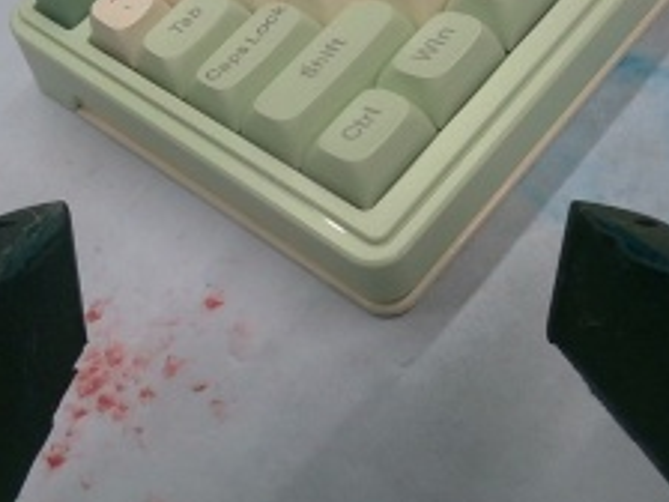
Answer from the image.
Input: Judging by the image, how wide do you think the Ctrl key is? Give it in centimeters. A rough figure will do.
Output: Approximately 2 centimeters
